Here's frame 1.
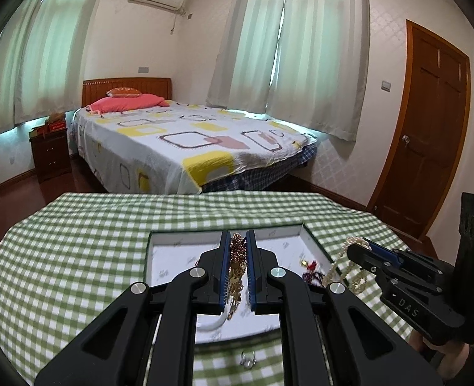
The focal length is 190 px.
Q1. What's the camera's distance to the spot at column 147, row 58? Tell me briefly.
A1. The depth is 1937 millimeters.

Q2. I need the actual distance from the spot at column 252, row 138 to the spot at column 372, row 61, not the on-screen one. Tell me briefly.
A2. Roughly 1381 millimeters.

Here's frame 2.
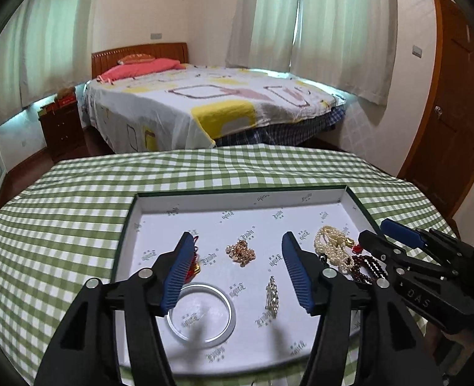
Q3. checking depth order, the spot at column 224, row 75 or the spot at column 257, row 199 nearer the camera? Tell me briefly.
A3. It's the spot at column 257, row 199.

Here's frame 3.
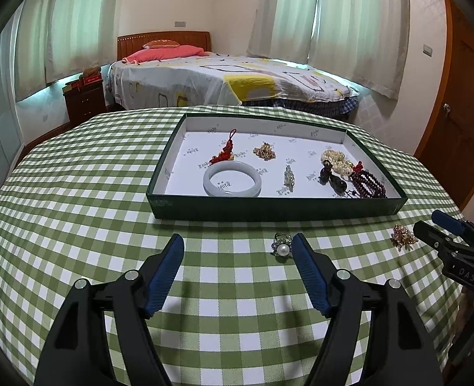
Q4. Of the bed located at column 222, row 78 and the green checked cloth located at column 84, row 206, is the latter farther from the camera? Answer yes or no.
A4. No.

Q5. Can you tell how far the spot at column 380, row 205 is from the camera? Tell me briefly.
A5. About 189 millimeters.

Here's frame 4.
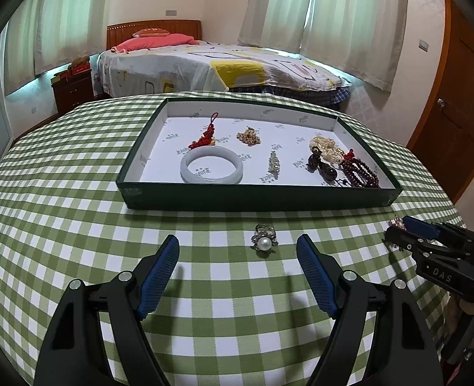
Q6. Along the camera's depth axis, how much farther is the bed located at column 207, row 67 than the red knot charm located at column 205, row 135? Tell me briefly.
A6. Estimated 204 millimeters.

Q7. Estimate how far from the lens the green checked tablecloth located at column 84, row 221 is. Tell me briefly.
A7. 139 millimeters from the camera.

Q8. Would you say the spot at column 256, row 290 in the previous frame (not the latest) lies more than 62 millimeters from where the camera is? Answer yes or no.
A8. Yes.

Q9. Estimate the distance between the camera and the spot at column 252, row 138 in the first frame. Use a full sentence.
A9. The camera is 1018 millimeters from the spot at column 252, row 138 in the first frame.

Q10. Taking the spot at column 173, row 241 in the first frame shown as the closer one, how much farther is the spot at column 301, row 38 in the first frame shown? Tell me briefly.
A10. Just about 903 millimeters.

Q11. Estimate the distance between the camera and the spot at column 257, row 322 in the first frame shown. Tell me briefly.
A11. 234 millimeters, roughly.

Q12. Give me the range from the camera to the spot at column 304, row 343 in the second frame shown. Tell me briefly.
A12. Approximately 134 millimeters.

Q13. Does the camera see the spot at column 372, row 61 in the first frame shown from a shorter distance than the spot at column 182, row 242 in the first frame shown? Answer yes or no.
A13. No.

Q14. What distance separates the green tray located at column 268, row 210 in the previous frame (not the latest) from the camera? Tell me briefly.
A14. Around 177 millimeters.

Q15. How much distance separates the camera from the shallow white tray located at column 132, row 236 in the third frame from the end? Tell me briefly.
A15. It's about 204 millimeters away.

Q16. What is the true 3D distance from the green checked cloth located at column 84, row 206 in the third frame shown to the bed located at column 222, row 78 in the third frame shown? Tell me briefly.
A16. Approximately 477 millimeters.

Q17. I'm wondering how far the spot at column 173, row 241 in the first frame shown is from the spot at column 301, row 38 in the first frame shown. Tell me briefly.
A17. Roughly 1908 millimeters.

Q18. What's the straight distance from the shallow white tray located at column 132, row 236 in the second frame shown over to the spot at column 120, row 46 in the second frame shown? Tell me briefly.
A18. I'd say 2505 millimeters.

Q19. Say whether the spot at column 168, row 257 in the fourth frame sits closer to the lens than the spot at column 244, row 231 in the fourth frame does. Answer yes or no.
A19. Yes.

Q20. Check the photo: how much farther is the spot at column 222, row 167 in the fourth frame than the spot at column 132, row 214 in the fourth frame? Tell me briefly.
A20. The gap is 59 millimeters.

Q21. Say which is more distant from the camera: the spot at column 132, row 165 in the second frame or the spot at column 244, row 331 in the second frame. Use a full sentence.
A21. The spot at column 132, row 165 in the second frame, it's more distant.

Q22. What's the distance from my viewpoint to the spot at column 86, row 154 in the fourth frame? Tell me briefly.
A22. Maybe 207 millimeters.

